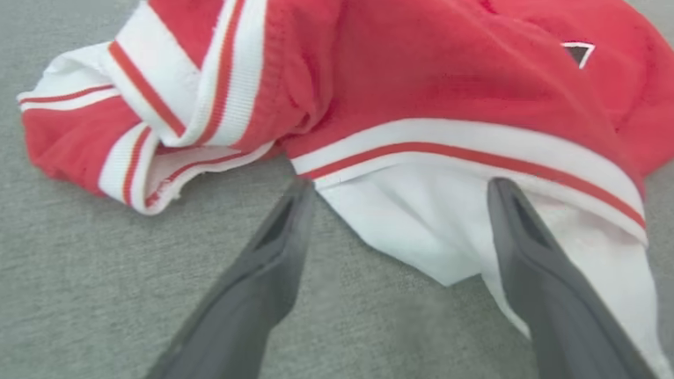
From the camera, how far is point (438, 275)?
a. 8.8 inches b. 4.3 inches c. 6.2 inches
c
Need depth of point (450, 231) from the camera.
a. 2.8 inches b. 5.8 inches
b
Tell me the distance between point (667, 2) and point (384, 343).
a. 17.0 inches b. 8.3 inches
a
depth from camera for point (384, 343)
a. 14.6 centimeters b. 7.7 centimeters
a
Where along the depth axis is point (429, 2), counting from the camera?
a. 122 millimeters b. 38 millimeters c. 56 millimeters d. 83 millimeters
a
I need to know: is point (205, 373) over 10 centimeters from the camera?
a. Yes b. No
b
